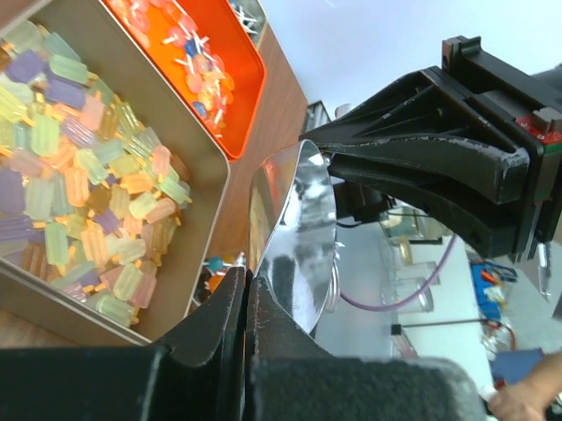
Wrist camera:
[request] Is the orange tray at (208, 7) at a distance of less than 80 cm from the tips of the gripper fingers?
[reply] yes
